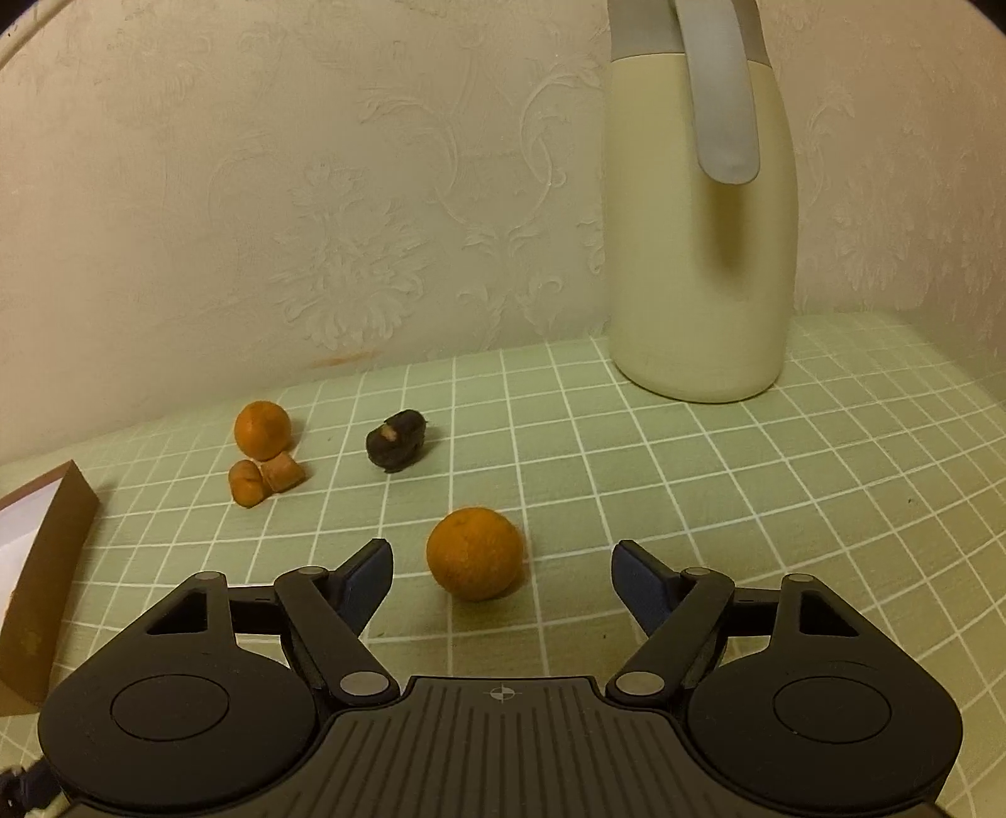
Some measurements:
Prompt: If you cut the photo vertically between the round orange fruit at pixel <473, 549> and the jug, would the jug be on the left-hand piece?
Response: no

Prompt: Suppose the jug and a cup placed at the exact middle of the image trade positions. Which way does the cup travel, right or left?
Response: right

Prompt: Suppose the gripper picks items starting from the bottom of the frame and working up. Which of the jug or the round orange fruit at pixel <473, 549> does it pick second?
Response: the jug

